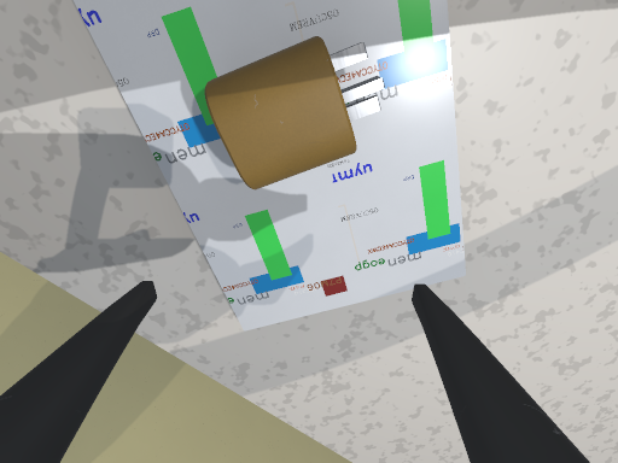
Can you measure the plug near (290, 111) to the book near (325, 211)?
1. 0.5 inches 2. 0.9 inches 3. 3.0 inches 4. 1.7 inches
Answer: 3
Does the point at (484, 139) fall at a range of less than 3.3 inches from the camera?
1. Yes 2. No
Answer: 2
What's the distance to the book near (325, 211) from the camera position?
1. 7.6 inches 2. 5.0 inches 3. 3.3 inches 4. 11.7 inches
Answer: 1
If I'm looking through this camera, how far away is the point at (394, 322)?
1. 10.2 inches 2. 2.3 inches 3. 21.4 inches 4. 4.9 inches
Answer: 1
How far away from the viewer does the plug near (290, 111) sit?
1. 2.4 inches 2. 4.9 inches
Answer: 2
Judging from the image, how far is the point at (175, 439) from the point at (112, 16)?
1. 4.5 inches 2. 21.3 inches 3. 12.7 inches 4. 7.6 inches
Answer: 3
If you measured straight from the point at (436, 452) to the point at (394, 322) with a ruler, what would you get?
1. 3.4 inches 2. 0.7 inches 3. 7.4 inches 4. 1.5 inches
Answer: 3
